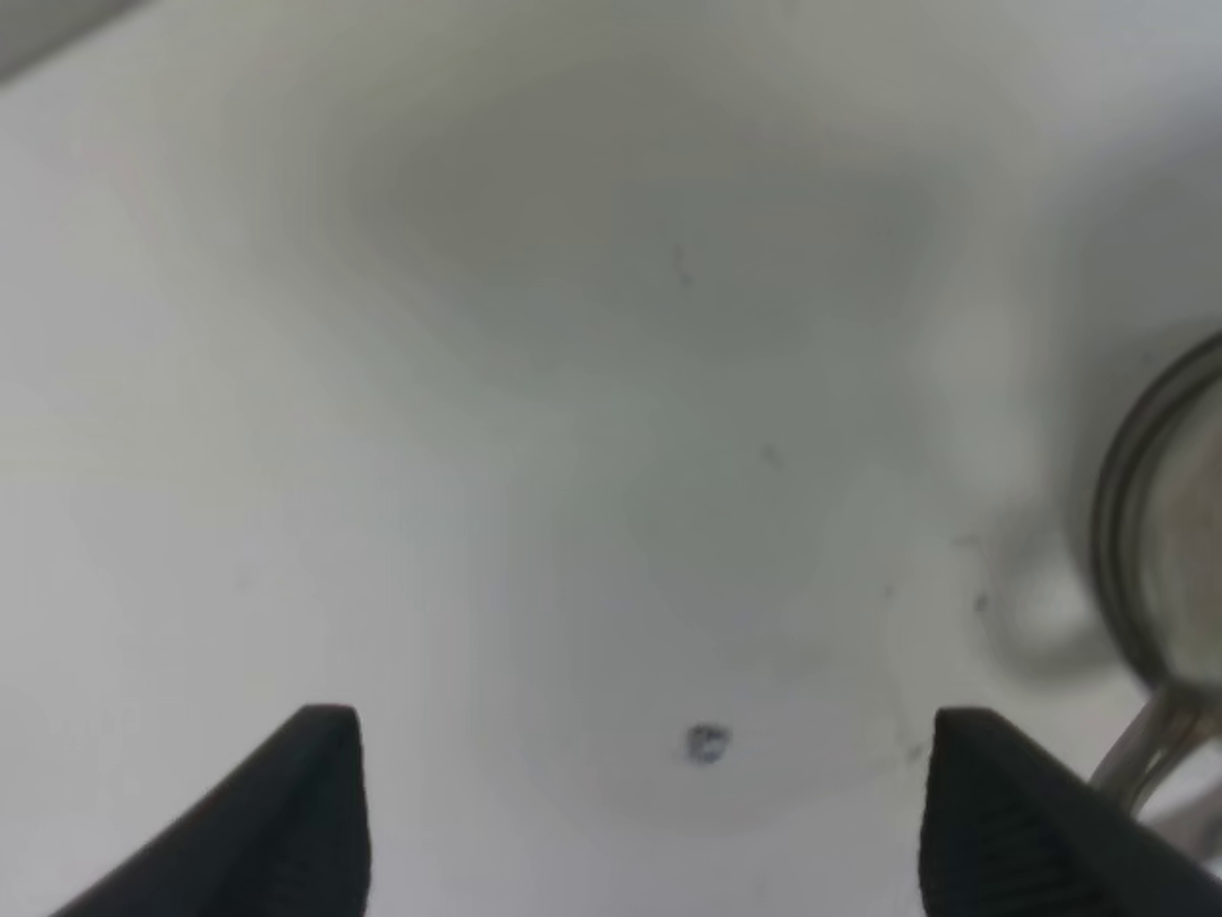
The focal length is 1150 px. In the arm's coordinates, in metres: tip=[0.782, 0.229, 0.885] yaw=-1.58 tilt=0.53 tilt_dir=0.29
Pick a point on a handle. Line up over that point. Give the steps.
Handle: at (1173, 725)
Where the gripper would land: (733, 663)
Error right in the picture: about 0.084 m
Error up in the picture: about -0.011 m
Picture right, in the arm's axes = (cos(yaw), sin(yaw)) = (cos(-1.58), sin(-1.58)) = (-0.009, -1.000)
Picture up, in the arm's axes = (-sin(yaw), cos(yaw)) = (1.000, -0.009)
Move = error right * picture right + error up * picture up = 0.084 * (-0.009, -1.000) + (-0.011) * (1.000, -0.009) = (-0.012, -0.084) m
Target = tip + move = (0.782, 0.229) + (-0.012, -0.084) = (0.770, 0.145) m
Distance to move = sqrt((-0.012)^2 + (-0.084)^2) = 0.085 m
Already lined up (within 0.02 m)? 0.085 >= 0.02, so no
